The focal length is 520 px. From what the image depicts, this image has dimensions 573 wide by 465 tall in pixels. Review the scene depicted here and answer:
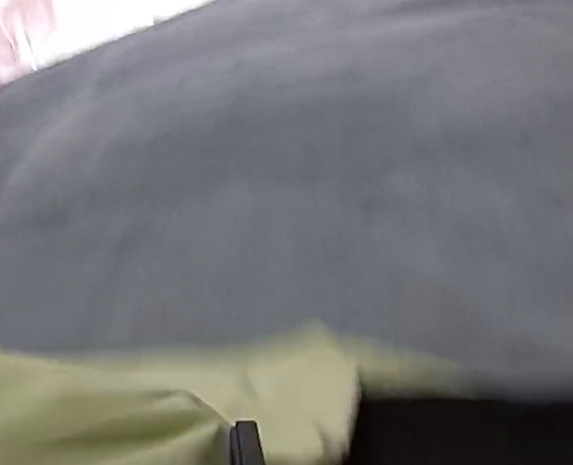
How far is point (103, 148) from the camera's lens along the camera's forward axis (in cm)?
60.6

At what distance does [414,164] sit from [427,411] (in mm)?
224

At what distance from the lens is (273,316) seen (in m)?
0.335

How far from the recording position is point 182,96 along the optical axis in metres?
0.644

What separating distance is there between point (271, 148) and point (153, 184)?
0.124 m

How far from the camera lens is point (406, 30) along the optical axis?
24.22 inches

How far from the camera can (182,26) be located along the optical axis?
946 millimetres

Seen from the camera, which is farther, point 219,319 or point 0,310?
point 0,310

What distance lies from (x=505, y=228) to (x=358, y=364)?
147 mm

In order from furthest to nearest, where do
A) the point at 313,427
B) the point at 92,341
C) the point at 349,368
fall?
the point at 92,341 > the point at 349,368 > the point at 313,427

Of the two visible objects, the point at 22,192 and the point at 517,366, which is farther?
the point at 22,192

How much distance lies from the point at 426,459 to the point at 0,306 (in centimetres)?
40.7

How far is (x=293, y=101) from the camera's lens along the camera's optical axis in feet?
1.785

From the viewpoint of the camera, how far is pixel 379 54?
580mm

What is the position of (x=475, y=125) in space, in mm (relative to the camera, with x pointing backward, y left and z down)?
(-430, -167, -97)

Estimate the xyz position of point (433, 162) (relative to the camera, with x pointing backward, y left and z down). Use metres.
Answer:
(-0.408, -0.120, -0.058)

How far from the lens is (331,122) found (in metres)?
0.492

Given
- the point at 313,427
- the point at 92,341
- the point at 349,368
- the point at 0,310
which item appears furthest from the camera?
the point at 0,310

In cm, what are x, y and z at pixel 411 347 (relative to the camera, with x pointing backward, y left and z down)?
(-28.7, -7.3, 6.4)

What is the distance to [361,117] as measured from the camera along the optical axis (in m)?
0.486

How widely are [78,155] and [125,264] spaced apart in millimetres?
262

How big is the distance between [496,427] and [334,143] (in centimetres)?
30.1

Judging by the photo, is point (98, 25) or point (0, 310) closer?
point (0, 310)
